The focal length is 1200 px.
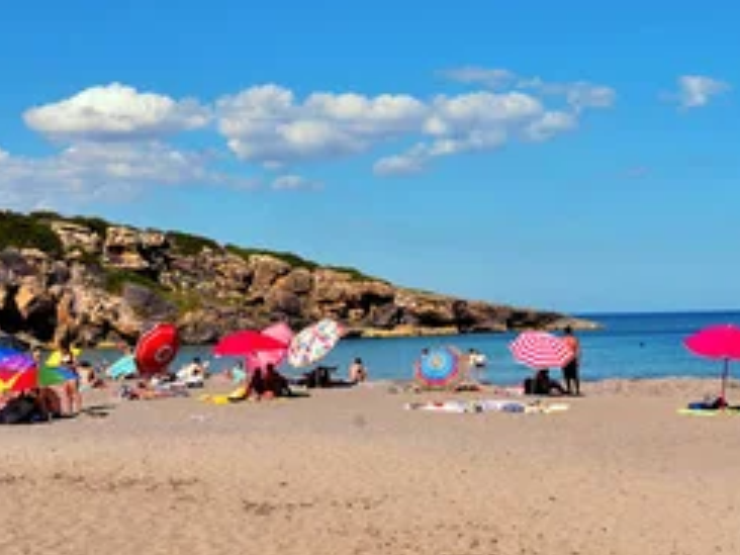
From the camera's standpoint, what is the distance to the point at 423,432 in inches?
1014

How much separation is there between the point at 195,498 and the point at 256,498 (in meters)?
0.80

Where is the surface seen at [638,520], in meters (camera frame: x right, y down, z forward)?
(3.26, 2.96, 14.24)

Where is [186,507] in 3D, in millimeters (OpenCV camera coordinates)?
(-2306, 2967, 15768)

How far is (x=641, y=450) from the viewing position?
2167 cm

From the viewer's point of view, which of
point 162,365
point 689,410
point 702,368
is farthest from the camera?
point 702,368

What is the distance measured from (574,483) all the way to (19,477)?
8.55m

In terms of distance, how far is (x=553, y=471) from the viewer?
18.7 metres

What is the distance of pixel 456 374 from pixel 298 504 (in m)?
25.9

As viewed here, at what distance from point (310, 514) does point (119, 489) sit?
3.64 meters

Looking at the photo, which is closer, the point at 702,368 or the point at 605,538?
the point at 605,538

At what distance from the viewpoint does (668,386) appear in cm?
4280

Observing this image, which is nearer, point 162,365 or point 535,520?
point 535,520

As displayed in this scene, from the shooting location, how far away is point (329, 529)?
46.2 feet

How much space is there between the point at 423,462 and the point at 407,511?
4.96 meters

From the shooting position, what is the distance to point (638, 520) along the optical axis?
561 inches

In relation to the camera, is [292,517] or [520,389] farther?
[520,389]

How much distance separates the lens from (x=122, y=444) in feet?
80.0

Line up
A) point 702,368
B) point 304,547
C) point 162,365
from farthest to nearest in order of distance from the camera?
point 702,368 → point 162,365 → point 304,547

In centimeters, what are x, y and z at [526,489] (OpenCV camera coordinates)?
(221, 302, 1682)

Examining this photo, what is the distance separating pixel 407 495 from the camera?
16.6 m

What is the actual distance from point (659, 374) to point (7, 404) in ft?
111

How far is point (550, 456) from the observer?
822 inches
